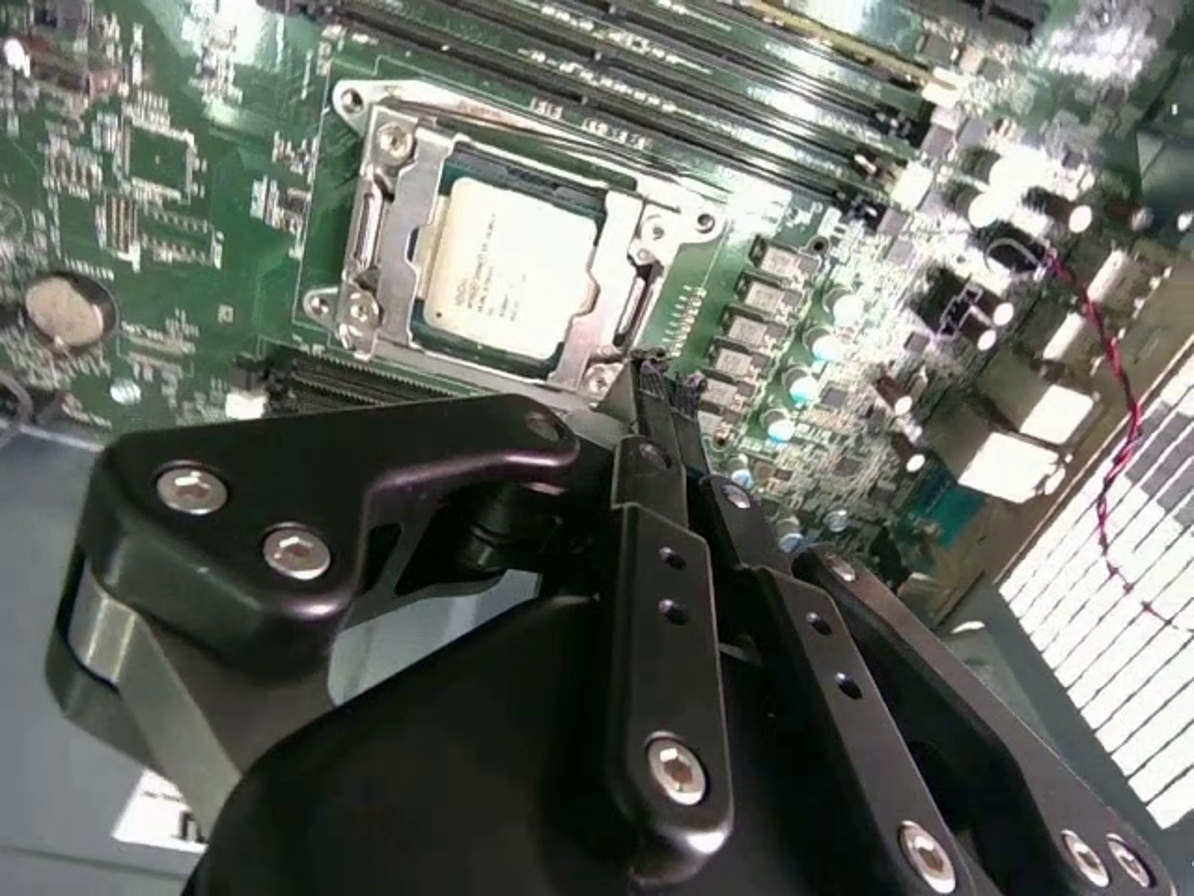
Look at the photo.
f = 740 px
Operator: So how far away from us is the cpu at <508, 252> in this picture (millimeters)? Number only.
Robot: 193
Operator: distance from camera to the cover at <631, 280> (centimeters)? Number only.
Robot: 19.9
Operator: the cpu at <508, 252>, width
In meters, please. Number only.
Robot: 0.044
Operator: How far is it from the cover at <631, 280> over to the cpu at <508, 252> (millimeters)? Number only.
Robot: 33
